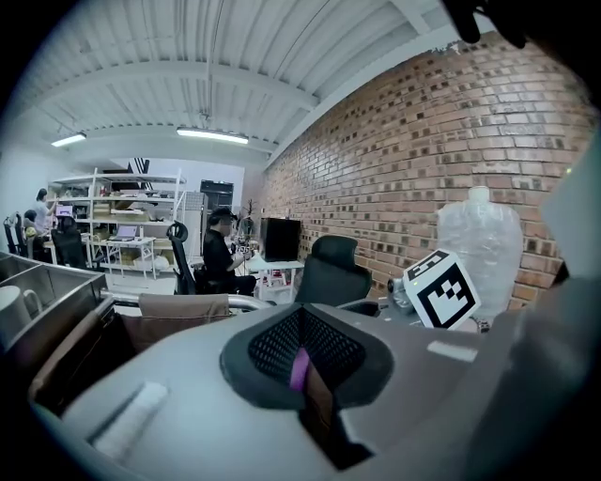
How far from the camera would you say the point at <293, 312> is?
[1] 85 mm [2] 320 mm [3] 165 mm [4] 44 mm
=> [1] 85 mm
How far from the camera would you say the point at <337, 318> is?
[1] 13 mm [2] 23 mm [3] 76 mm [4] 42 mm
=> [3] 76 mm
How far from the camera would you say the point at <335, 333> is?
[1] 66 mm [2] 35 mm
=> [1] 66 mm
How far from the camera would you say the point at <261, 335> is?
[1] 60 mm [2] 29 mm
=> [1] 60 mm
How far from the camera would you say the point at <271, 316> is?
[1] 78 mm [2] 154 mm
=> [1] 78 mm
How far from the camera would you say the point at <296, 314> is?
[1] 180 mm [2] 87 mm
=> [2] 87 mm
